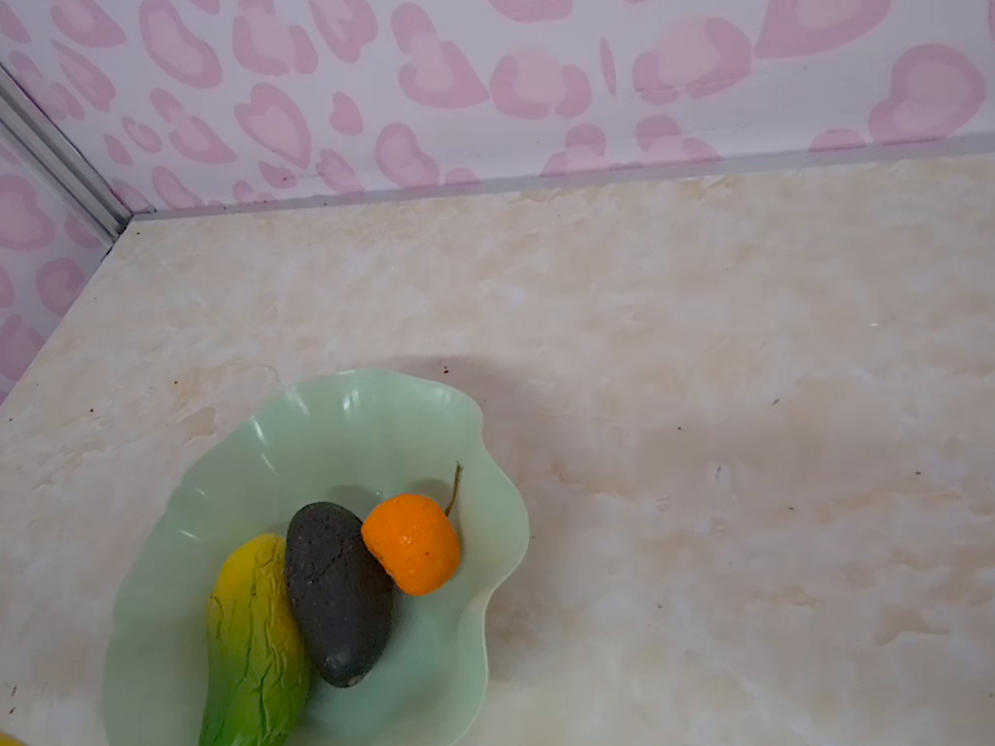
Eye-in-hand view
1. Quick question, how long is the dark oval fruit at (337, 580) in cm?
8.5
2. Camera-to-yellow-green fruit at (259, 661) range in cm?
31.0
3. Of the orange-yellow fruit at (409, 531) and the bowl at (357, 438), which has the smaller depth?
orange-yellow fruit
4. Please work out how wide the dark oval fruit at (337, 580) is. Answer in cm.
4.9
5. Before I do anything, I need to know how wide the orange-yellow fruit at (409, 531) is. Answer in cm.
4.0
